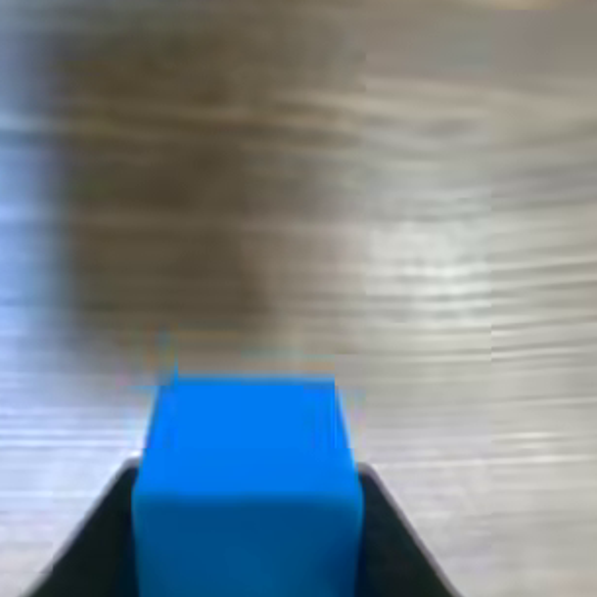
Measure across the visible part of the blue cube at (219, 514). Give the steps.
Physical span ≈ 2.6 cm
Edges: (134, 514), (361, 514)
Span in pixels = 361 − 134 = 227 px
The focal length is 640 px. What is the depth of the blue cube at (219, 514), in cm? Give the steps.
Distance = focal length × physical span ÷ span in pixels = 640 × 2.6 ÷ 227 = 7.3 cm
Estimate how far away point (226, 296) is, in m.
0.117
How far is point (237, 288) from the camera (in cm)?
11.7
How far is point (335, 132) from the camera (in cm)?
10.6
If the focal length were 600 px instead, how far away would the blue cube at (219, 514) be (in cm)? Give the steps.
Distance = focal length × physical span ÷ span in pixels = 600 × 2.6 ÷ 227 = 6.9 cm
